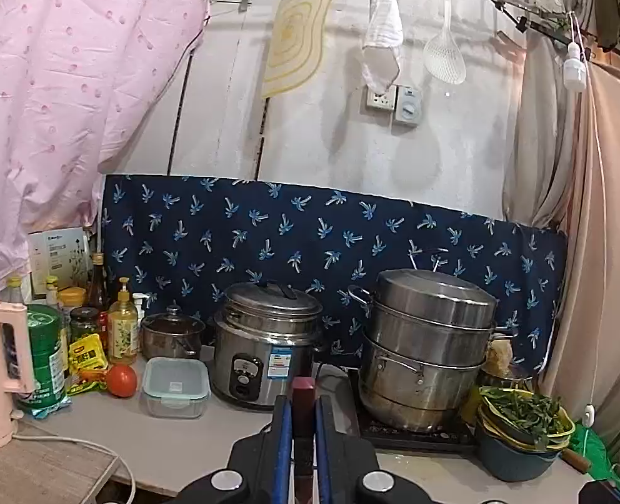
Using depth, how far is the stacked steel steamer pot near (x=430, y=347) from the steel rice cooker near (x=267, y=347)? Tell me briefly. About 0.340 meters, straight-line.
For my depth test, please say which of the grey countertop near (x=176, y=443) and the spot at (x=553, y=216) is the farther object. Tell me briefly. That's the spot at (x=553, y=216).
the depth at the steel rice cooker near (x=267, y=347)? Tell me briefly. Around 0.800 meters.
